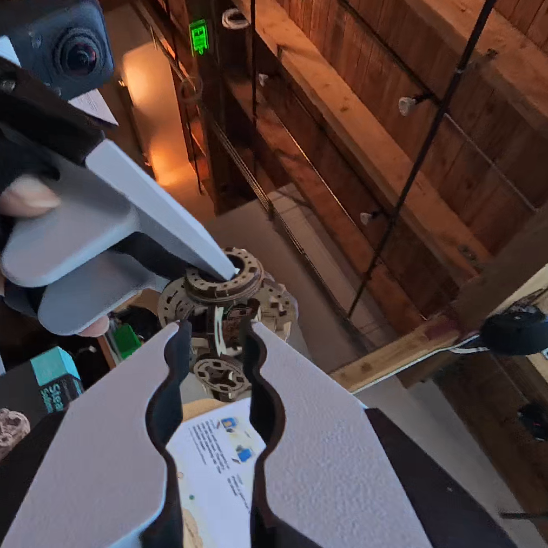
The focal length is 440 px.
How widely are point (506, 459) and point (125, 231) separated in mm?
4715

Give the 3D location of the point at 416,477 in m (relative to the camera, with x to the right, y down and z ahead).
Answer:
(0.026, 0.037, 0.076)

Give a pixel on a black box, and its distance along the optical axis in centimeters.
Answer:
(1,426), 47.1 centimeters

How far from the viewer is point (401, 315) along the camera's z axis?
4.722m

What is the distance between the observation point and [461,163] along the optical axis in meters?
3.549

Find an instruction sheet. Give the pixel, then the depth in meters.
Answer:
(220,488), 0.540 meters

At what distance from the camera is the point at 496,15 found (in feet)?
9.584

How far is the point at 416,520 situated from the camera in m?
0.067

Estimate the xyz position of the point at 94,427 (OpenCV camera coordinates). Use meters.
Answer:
(-0.037, 0.032, 0.081)

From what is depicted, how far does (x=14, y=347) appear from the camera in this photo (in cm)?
260.8

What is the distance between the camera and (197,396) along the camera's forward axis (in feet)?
14.492

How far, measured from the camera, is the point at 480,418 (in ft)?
13.665

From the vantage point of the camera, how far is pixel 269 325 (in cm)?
16.1

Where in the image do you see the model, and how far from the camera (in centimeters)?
(229, 308), 15.6 centimeters
